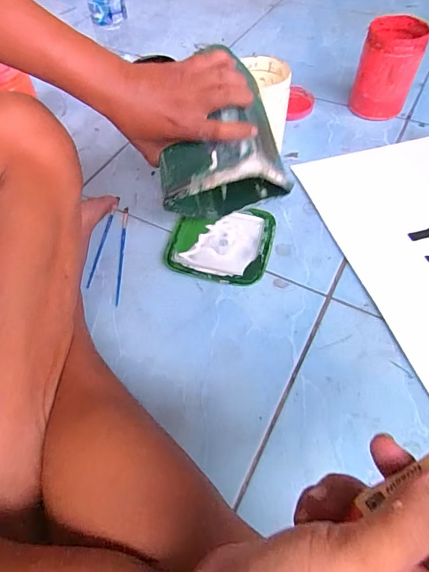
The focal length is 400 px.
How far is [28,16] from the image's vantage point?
11.94 inches

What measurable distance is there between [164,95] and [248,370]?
0.965ft

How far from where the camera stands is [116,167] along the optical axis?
629 millimetres

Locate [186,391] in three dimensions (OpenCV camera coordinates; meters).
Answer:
(-0.031, 0.110, 0.425)

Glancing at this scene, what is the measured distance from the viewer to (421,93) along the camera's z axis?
69.8 centimetres

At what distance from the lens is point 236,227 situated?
0.54 m

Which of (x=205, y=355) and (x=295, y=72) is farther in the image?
(x=295, y=72)

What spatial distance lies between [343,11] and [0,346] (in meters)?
1.03

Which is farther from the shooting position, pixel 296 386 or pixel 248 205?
pixel 248 205

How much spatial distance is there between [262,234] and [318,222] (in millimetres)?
86

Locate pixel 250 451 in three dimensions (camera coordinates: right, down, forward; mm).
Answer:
(33, 156, 390)

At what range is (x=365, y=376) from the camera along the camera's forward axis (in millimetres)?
425

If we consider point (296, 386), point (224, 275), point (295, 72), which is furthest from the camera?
point (295, 72)

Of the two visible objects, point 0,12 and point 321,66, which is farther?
point 321,66

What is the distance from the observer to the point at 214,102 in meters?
0.36

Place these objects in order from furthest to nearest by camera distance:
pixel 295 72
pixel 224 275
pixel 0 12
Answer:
pixel 295 72, pixel 224 275, pixel 0 12

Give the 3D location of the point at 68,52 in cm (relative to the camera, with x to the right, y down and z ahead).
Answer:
(-12.9, -20.6, 32.8)

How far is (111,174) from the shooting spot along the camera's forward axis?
61.3cm

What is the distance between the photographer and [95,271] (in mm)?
505

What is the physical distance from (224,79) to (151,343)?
0.944ft

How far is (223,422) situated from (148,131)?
0.30m

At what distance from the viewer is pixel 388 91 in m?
0.62

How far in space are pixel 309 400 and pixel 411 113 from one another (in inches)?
21.13
